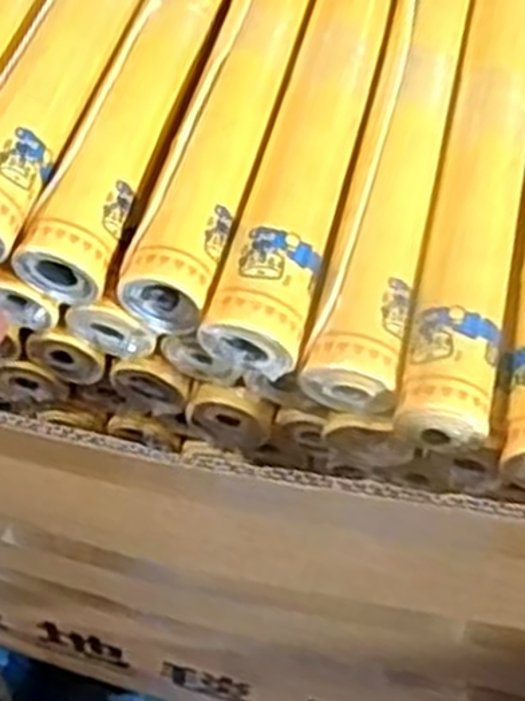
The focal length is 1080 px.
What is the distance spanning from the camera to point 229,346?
685 millimetres

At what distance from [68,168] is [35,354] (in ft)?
0.494

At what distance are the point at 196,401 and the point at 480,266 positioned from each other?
0.707ft

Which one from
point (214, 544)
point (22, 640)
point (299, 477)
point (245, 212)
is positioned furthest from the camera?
point (22, 640)

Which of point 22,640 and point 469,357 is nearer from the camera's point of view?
point 469,357

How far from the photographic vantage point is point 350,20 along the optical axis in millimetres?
816

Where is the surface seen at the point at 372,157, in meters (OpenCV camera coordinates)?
(0.077, -0.135, 0.749)

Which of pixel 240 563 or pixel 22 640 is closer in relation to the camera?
pixel 240 563

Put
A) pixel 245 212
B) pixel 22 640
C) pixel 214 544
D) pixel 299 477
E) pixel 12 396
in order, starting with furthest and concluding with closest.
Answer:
1. pixel 22 640
2. pixel 12 396
3. pixel 245 212
4. pixel 214 544
5. pixel 299 477

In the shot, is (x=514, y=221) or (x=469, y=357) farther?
(x=514, y=221)

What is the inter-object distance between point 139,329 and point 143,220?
73mm

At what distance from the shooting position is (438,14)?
82.0 cm

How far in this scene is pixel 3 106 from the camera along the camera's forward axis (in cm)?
70.4

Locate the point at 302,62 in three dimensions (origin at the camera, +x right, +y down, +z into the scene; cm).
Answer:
(3.0, -21.5, 79.2)

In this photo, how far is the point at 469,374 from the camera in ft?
2.178

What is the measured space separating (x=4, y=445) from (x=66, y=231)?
0.195 m

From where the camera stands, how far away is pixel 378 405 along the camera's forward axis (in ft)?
2.252

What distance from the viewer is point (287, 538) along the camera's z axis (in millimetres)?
599

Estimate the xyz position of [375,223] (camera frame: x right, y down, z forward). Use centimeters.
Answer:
(7.5, -8.5, 71.8)

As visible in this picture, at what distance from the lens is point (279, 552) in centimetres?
62.3

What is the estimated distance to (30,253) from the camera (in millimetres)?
692

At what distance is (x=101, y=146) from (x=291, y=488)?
12.01 inches

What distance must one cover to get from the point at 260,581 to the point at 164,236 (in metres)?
0.223
